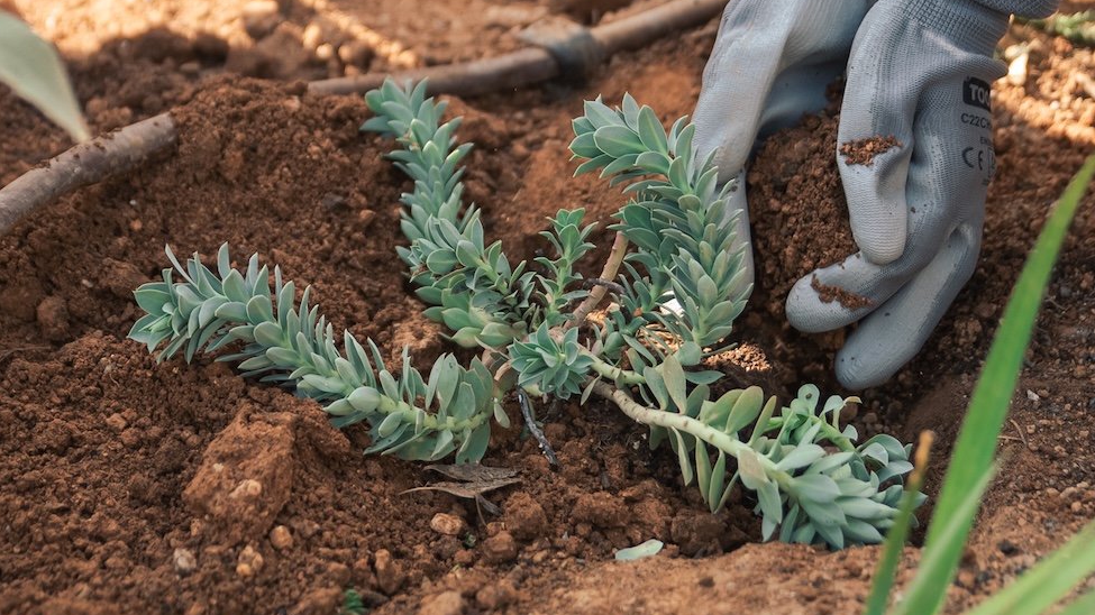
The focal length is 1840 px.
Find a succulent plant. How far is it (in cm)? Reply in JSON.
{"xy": [549, 326], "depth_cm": 67.2}
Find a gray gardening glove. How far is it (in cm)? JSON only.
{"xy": [931, 119], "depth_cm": 71.4}
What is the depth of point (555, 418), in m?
0.68
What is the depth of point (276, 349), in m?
0.65
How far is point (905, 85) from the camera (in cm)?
70.5
